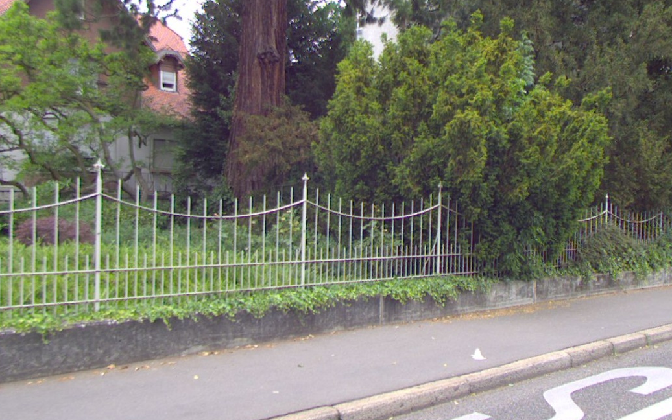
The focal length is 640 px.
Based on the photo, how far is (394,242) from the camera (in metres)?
8.59

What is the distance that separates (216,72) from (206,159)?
365 centimetres

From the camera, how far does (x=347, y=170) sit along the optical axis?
9535 millimetres

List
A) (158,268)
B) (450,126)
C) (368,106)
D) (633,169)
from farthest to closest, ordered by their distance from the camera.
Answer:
(633,169), (368,106), (450,126), (158,268)

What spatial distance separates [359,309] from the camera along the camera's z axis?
7.36 m

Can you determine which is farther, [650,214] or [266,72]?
[266,72]

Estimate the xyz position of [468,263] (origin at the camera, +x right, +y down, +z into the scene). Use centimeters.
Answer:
(192, 74, 926)

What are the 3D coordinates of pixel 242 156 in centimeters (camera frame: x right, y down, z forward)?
(-207, -115, 1436)

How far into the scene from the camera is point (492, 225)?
29.6ft

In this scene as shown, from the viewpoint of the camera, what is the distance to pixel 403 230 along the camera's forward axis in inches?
324

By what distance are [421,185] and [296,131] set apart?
6.51 meters

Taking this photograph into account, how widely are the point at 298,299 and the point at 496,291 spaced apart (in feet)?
11.4

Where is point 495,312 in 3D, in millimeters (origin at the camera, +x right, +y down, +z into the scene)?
(2117, 1320, 8546)

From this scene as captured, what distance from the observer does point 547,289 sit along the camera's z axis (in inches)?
386

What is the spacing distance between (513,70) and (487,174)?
156cm

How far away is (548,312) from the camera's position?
28.7ft

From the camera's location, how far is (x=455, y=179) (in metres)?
8.55

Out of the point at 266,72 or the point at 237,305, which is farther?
the point at 266,72

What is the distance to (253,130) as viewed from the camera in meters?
14.7

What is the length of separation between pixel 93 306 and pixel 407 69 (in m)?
5.33

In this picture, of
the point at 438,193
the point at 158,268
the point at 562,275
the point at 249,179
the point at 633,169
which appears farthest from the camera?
the point at 249,179

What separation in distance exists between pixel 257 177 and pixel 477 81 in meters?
11.1

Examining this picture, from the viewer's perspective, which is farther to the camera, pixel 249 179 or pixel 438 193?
pixel 249 179
